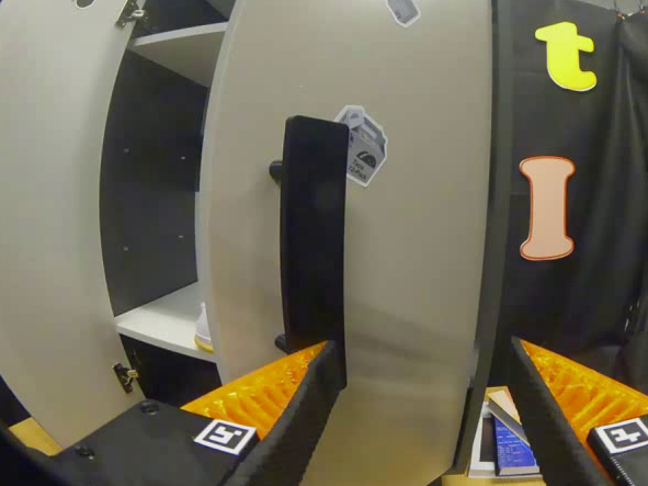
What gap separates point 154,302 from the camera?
21.70 inches

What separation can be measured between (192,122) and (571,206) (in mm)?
954

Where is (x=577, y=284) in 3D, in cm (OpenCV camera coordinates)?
(68.2, 15.7, 78.3)

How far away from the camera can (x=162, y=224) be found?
584 mm

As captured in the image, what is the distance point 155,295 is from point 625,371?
1210 millimetres

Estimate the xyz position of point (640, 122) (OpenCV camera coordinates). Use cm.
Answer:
(90.9, -38.7, 65.4)

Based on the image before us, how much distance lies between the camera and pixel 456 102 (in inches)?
10.56

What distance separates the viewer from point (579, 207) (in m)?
0.763

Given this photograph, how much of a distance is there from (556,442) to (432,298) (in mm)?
236

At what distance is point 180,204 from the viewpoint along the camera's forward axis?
63.0cm

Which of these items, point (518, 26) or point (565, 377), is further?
point (518, 26)

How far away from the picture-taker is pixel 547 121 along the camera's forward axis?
0.764 meters

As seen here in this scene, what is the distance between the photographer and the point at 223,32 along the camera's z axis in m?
0.365

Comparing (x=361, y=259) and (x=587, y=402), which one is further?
(x=361, y=259)

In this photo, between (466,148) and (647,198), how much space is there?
0.881m

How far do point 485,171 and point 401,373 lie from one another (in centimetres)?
23.1

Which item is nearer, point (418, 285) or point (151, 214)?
point (418, 285)

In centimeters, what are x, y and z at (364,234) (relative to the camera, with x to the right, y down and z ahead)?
(3.3, -0.8, 28.6)

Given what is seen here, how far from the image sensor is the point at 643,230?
692mm

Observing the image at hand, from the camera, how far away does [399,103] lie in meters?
0.266

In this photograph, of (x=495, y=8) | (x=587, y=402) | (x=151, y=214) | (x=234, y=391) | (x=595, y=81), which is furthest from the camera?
(x=595, y=81)

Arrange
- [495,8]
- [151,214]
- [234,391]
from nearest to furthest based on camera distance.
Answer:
[234,391]
[495,8]
[151,214]

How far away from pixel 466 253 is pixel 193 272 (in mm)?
572
